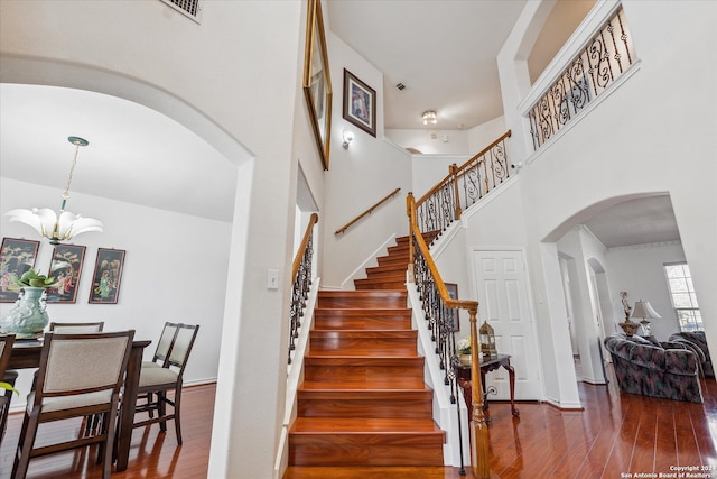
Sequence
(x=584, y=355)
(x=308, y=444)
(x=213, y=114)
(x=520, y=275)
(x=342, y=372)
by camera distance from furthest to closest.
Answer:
(x=584, y=355), (x=520, y=275), (x=342, y=372), (x=308, y=444), (x=213, y=114)

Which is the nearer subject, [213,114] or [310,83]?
[213,114]

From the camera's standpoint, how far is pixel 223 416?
1809mm

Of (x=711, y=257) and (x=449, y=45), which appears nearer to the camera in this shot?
(x=711, y=257)

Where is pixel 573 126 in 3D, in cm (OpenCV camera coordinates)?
(243, -128, 346)

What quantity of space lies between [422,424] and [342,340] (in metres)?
1.08

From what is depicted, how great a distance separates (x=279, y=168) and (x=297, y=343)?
5.20 ft

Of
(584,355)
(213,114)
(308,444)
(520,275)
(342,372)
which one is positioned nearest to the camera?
(213,114)

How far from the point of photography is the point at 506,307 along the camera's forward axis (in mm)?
4281

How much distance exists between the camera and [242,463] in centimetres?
180

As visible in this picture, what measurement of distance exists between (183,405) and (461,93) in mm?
7771

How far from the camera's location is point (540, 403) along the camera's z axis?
3.94 metres

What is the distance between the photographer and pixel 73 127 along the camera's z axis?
9.62 feet

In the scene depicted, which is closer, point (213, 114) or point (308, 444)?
point (213, 114)

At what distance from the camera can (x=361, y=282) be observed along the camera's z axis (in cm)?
474

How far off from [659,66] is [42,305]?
5479 mm

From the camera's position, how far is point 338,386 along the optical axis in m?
2.67

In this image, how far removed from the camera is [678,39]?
229 cm

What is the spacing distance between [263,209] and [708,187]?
299 cm

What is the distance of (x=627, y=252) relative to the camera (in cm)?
790

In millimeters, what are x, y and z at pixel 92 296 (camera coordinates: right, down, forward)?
(-3929, 844, 4508)

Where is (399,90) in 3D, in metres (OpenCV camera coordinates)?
(0.91, -3.32, 6.81)

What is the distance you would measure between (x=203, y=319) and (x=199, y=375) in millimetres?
935
